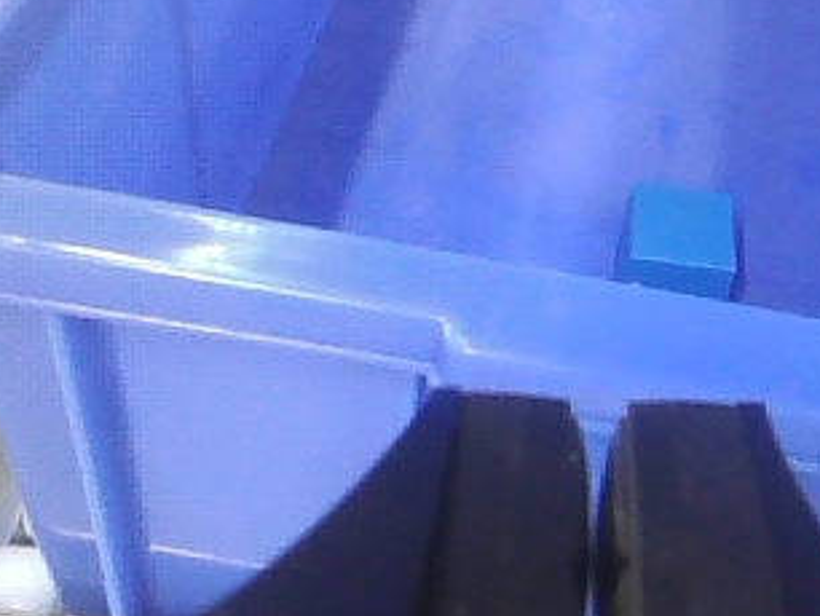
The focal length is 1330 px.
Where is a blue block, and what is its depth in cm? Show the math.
Pixel: (681, 237)
Opposite edges: (629, 228), (734, 248)
Span in pixels = sqrt((734 - 629)^2 + (248 - 228)^2) = 107 px
True span ≈ 3.5 cm
Distance = focal length * true span / span in pixels = 1330 * 3.5 / 107 = 43.5 cm
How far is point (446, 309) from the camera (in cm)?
23.5
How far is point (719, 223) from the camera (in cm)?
43.6
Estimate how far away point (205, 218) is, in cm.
24.1
